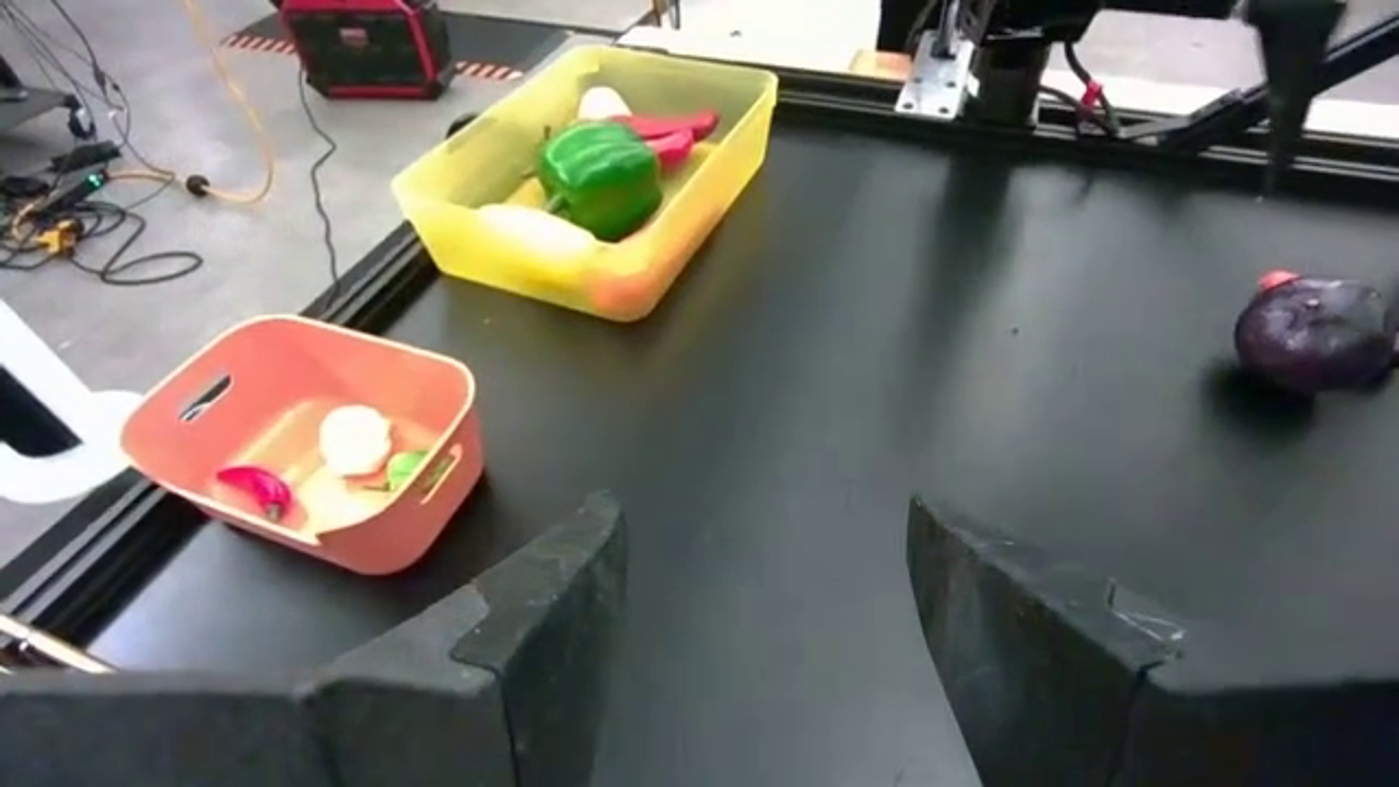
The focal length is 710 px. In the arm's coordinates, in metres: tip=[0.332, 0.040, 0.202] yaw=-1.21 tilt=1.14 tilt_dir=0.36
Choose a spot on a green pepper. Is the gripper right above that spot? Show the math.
Green pepper: at (600, 165)
Going straight down, the gripper lands: below the picture
Gap right in the picture ≈ -0.083 m
Gap up in the picture ≈ 0.374 m
Picture right, in the arm's axes = (cos(yaw), sin(yaw)) = (cos(-1.21), sin(-1.21)) = (0.353, -0.936)
Picture up, in the arm's axes = (-sin(yaw), cos(yaw)) = (0.936, 0.353)
Move = gap right * picture right + gap up * picture up = -0.083 * (0.353, -0.936) + 0.374 * (0.936, 0.353) = (0.321, 0.210) m
New position = tip + move = (0.332, 0.040) + (0.321, 0.210) = (0.653, 0.250) m
Distance to move = sqrt(0.321^2 + 0.210^2) = 0.384 m
Lined up (within 0.02 m)? 0.384 >= 0.02, so no
